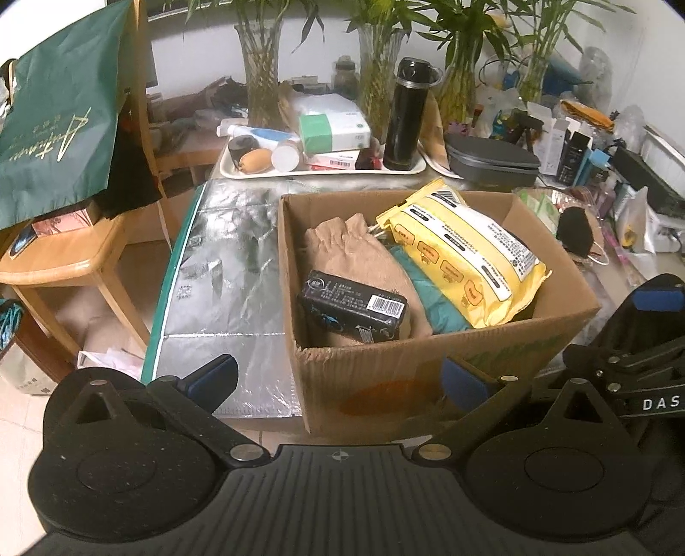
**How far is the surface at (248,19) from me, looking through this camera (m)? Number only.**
0.454

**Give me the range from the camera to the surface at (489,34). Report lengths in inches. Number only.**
20.4

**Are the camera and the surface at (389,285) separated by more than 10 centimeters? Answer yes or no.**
Yes

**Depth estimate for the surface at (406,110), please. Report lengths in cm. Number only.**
52.3

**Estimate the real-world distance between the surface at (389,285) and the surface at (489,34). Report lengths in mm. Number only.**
740

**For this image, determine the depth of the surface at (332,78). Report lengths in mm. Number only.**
923

